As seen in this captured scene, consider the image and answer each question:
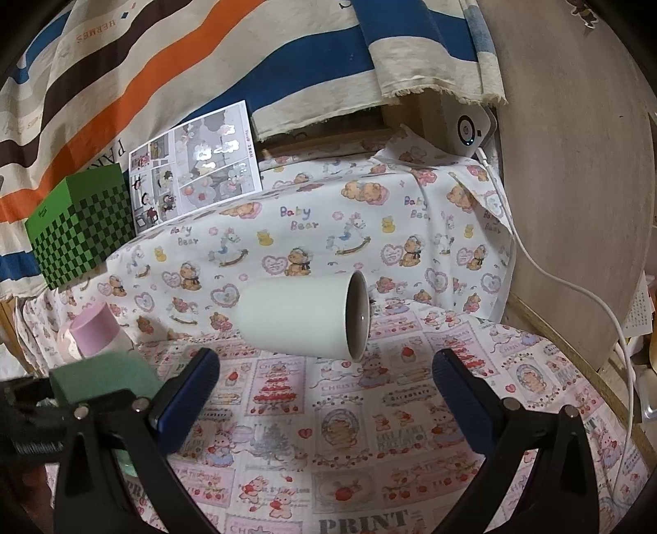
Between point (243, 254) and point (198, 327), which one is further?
point (198, 327)

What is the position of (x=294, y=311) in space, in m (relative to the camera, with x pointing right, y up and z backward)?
(-0.026, -0.028, -0.201)

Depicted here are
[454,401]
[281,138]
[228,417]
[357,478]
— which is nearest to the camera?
[454,401]

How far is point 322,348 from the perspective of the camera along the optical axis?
0.200 metres

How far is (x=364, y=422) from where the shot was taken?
0.163 metres

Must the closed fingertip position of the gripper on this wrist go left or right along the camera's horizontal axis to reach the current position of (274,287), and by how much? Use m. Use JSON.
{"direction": "left", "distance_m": 0.048}

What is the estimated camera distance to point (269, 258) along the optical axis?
266 millimetres

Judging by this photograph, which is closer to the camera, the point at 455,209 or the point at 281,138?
the point at 455,209

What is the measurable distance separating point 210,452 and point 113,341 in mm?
164

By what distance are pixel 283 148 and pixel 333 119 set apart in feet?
0.323

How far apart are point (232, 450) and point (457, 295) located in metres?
0.315

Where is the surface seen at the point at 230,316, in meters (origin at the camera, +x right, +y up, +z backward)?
(-0.119, -0.050, -0.296)

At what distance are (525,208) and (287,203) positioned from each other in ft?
0.852

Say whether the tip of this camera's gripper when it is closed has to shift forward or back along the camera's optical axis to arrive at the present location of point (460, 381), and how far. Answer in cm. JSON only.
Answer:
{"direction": "back", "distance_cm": 5.2}

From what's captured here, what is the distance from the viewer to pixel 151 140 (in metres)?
0.296

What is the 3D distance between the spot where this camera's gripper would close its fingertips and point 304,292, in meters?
0.083

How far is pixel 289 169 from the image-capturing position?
0.328 metres

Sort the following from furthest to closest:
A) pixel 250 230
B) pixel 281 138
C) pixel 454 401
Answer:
pixel 281 138 > pixel 250 230 > pixel 454 401

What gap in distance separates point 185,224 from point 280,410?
21.6 cm

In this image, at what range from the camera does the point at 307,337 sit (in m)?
0.200

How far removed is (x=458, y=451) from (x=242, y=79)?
470mm

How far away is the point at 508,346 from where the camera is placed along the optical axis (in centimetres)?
19.3

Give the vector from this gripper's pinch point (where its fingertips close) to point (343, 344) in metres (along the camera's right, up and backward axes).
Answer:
(0.012, -0.015, -0.057)

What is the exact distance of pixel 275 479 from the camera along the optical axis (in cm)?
12.9

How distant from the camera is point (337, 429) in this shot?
0.532 ft

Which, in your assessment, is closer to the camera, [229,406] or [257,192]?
[229,406]

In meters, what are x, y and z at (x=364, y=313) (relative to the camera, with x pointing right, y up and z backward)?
(0.038, -0.036, -0.246)
